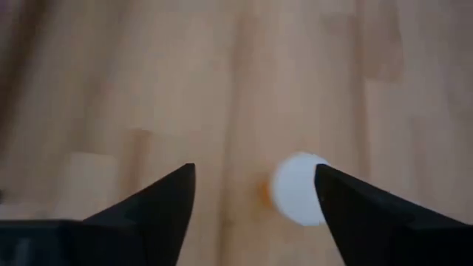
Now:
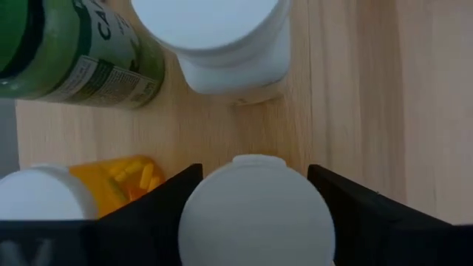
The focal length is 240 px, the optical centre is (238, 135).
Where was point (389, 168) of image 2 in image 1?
[120, 21]
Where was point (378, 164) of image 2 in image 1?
[114, 18]
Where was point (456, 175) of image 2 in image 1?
[157, 30]
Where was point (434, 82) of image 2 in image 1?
out of view
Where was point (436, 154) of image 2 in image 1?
[149, 17]
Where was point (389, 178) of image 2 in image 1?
[118, 26]
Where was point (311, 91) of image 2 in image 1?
out of view
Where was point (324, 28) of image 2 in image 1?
out of view
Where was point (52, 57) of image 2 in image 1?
out of view
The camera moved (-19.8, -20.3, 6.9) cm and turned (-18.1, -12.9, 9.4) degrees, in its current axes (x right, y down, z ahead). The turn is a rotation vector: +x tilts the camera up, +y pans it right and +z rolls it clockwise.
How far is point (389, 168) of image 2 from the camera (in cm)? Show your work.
Match in image 1: (120, 21)
Lens distortion: small
Without the rotation = (120, 21) rotated by (18.1, 12.9, -9.4) degrees = (140, -52)
Parallax in x = 140 − 389 = -249 px
Pixels from centre = 140 − 238 = -98 px
Depth = (focal length × move right − pixels from centre × move ahead) / parallax = (240 × (-19.8) − (-98) × 6.9) / (-249) = (-4752 − (-676.2)) / (-249) = -4075.8 / (-249) = 16.4 cm
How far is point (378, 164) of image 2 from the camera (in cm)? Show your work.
Match in image 1: (114, 18)
Lens distortion: small
Without the rotation = (114, 18) rotated by (18.1, 12.9, -9.4) degrees = (133, -54)
Parallax in x = 133 − 378 = -245 px
Pixels from centre = 133 − 238 = -105 px
Depth = (focal length × move right − pixels from centre × move ahead) / parallax = (240 × (-19.8) − (-105) × 6.9) / (-245) = (-4752 − (-724.5)) / (-245) = -4027.5 / (-245) = 16.4 cm
